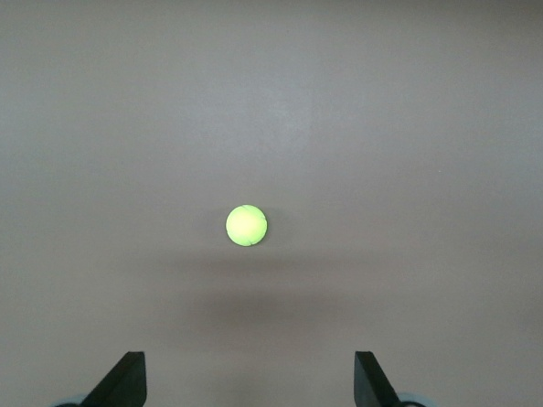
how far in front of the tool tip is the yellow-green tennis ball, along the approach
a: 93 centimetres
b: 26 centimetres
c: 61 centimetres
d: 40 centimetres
d
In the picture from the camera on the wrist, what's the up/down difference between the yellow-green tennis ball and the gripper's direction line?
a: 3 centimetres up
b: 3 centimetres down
a
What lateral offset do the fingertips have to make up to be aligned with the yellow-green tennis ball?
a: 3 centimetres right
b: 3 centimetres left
b
